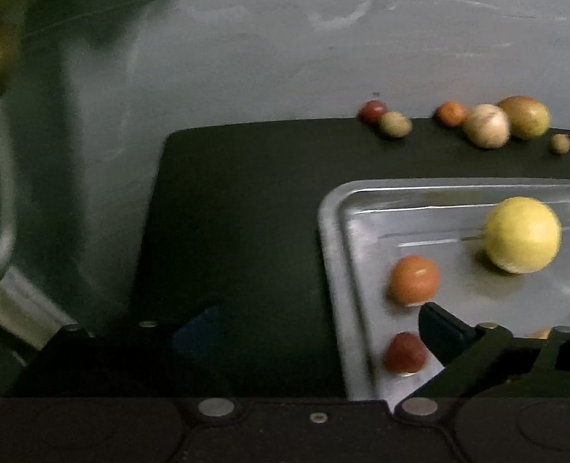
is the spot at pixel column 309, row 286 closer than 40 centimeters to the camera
yep
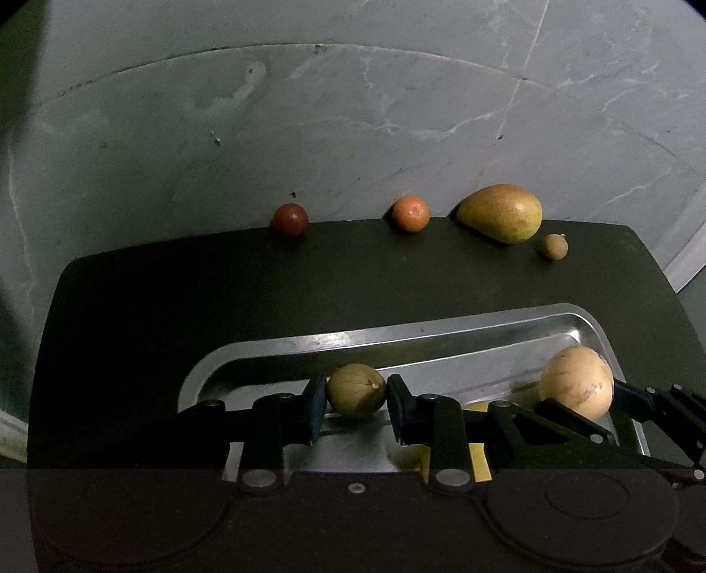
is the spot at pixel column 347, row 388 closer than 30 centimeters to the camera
yep
